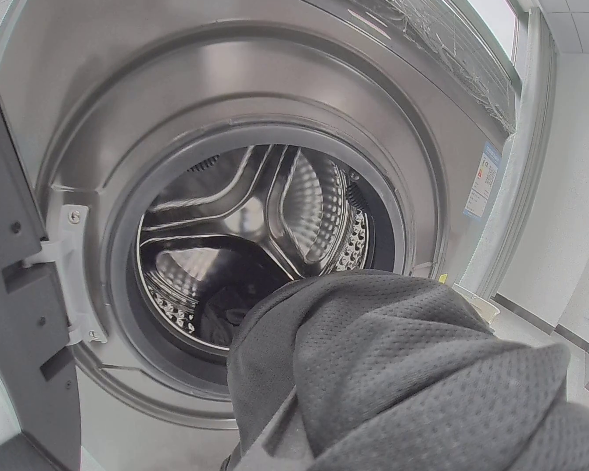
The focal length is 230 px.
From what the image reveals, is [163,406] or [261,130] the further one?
[163,406]

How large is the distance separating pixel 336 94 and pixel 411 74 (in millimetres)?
80

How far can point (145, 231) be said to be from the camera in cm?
42.8

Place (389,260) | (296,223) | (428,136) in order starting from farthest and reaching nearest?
(296,223) > (389,260) > (428,136)

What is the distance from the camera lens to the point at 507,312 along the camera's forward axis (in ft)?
4.742

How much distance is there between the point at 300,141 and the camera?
17.4 cm

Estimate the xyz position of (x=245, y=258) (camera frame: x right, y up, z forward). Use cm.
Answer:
(-11.1, -5.1, 50.8)

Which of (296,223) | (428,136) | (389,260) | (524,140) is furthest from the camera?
(524,140)

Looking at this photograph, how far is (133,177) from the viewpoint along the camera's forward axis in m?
0.148

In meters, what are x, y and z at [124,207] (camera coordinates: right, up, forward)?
(-0.127, 0.022, 0.151)

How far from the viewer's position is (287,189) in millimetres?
484

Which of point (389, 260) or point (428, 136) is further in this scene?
point (389, 260)

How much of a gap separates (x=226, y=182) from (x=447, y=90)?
38.8cm

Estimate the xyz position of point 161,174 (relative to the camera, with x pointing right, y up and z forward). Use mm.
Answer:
(-96, 44, 152)

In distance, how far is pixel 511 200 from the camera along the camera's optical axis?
1.194 meters

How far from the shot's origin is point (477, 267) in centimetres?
138.3

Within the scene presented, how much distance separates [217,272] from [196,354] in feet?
0.795

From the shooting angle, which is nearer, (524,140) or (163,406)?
(163,406)

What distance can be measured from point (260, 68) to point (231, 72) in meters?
0.021

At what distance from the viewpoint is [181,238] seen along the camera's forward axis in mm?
457

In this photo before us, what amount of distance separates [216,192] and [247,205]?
67 millimetres

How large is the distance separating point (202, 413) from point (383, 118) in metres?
0.403

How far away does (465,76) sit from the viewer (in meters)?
0.179
